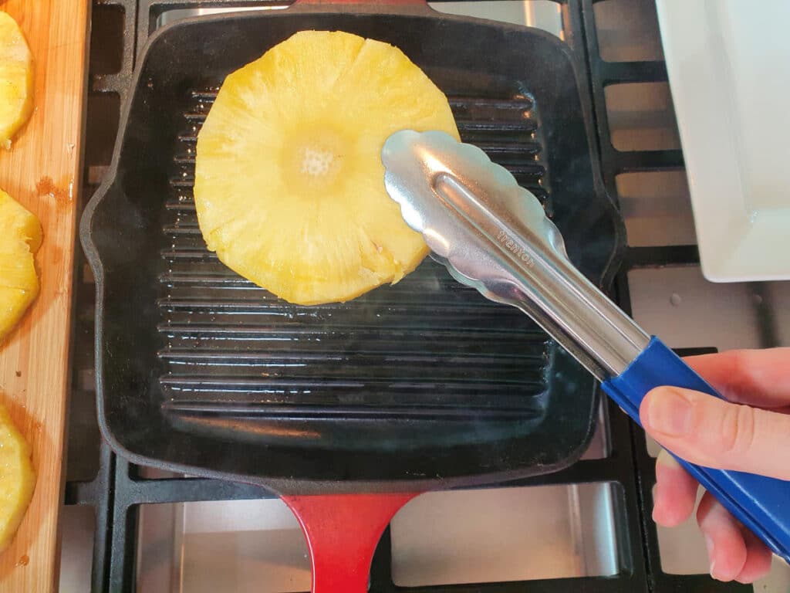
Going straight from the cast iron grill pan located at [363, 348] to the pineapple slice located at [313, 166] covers 9.3 cm.
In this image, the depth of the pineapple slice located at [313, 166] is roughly 35.8 cm.
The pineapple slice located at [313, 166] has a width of 11.6 cm.
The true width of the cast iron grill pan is 26.2 cm.
